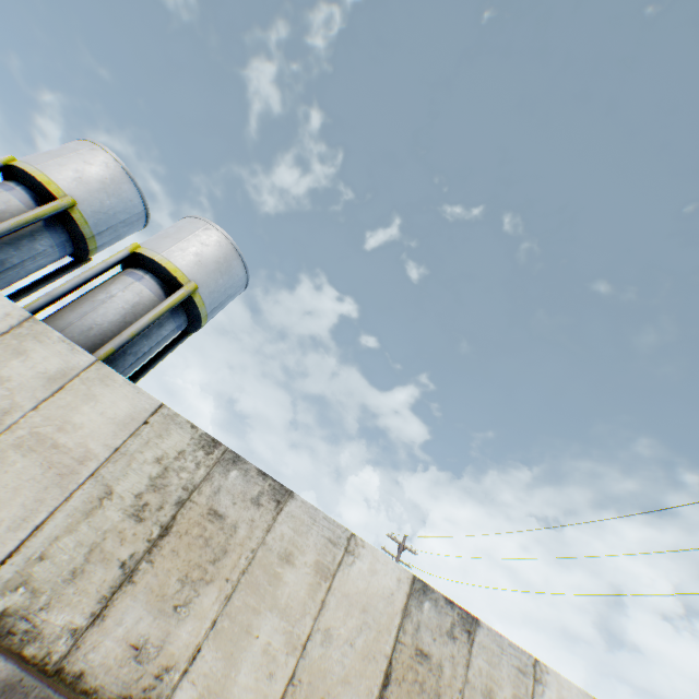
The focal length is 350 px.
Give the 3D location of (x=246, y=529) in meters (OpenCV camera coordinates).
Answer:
(-1.51, 2.63, 5.12)

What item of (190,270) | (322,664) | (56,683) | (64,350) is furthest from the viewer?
(190,270)

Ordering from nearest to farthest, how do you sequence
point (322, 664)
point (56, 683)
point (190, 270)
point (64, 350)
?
1. point (56, 683)
2. point (322, 664)
3. point (64, 350)
4. point (190, 270)

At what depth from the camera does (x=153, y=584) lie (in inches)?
175

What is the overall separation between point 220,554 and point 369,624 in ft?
7.92

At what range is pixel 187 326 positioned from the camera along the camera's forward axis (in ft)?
49.6

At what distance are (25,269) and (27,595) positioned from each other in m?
14.3

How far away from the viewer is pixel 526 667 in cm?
564

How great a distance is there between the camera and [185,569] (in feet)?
15.2

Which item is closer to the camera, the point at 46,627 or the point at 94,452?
the point at 46,627

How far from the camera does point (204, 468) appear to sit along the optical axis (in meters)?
5.31

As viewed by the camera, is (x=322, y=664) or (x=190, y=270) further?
(x=190, y=270)

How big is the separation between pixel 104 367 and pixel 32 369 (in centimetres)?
87

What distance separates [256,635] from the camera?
180 inches

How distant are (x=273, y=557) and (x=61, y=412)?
3.68 m

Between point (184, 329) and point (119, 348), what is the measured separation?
3986 millimetres

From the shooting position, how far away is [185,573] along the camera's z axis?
461cm

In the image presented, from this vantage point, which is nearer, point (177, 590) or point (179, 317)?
point (177, 590)

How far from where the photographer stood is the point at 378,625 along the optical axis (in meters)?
5.15

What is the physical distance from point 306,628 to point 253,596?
2.79ft

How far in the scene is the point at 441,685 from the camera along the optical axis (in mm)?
5078

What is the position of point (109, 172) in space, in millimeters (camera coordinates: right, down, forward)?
(-10193, -7546, 14859)

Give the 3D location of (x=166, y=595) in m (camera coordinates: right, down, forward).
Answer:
(-2.32, 3.12, 4.43)
